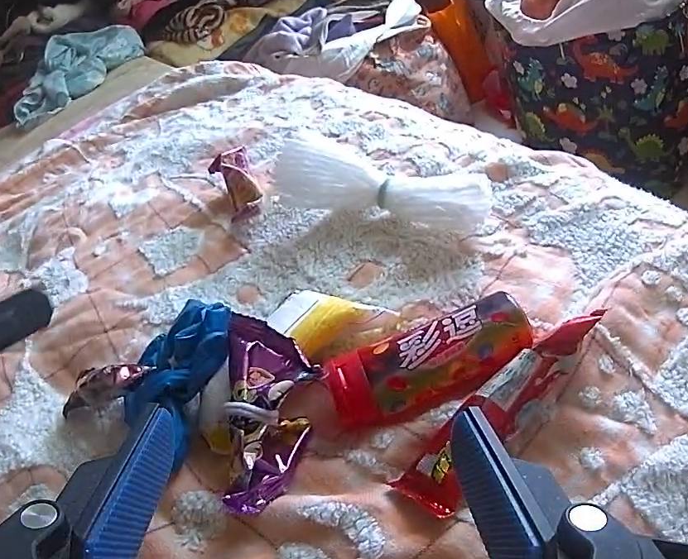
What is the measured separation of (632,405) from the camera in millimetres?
196

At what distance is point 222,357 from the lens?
0.715 ft

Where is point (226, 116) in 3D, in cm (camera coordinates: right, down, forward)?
(-13.3, -18.8, 55.3)

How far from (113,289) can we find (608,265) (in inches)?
12.51

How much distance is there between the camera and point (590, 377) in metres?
0.20

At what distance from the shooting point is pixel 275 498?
0.19 metres

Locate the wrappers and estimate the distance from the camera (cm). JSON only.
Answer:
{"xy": [267, 408], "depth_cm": 19.2}

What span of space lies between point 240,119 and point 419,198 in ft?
1.02

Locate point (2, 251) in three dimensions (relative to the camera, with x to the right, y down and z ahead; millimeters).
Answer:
(-369, -32, 462)

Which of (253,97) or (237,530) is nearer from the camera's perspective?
(237,530)

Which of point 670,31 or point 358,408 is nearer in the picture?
point 358,408

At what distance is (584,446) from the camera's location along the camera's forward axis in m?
0.19

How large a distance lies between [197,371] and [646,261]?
0.24 meters

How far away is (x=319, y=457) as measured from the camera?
8.19 inches

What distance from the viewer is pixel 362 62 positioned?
48.48 inches

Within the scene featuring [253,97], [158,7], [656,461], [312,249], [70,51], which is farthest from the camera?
[158,7]

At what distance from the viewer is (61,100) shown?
102.7 cm

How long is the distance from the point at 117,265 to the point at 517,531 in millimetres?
343
